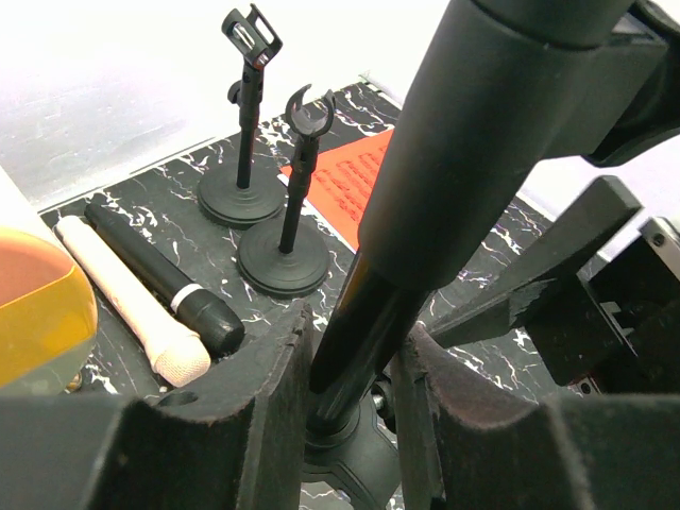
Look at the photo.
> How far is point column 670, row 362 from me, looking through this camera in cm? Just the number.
18.1
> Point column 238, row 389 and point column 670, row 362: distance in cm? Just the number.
18.5
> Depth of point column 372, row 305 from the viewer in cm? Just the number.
9.5
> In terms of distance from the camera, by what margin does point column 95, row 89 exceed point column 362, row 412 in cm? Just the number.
34.9
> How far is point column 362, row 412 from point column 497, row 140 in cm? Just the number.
12.1
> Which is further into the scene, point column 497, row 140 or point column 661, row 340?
point column 661, row 340
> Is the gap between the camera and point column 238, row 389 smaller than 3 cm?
no
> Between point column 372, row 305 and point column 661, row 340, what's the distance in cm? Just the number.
15.7
